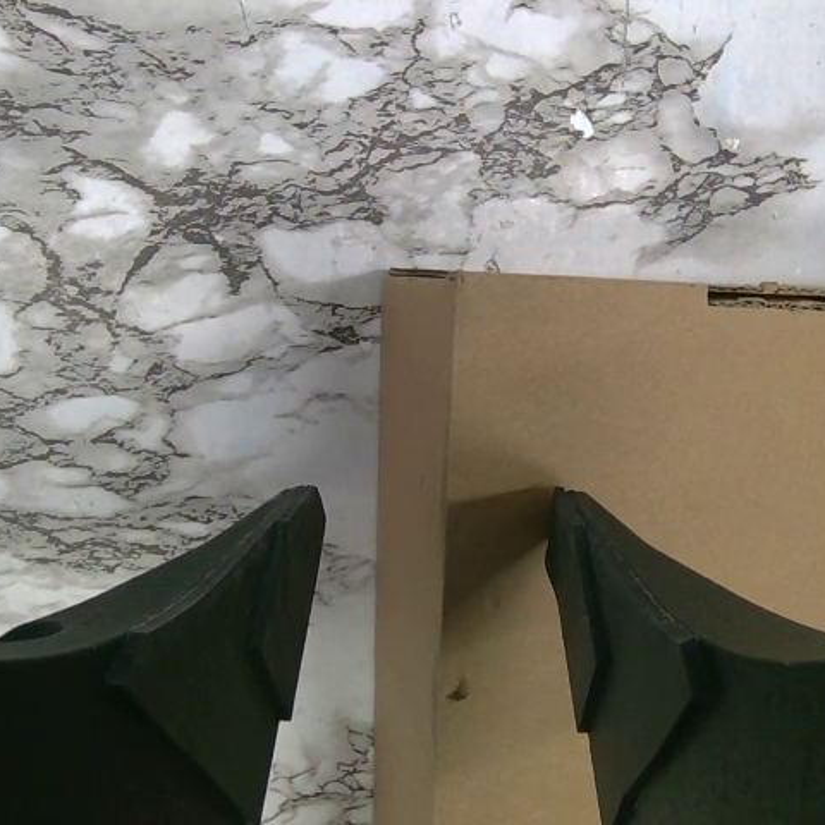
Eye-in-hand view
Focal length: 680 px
**Figure out whether the cardboard box @ (793, 439) lies left or right of the hand. Tell me briefly.**
It's right for the cardboard box @ (793, 439).

**how far ahead of the gripper tips is the cardboard box @ (793, 439) along its axis
Report lengths in centimeters. Tell me briefly.**
2.4 centimetres or so.

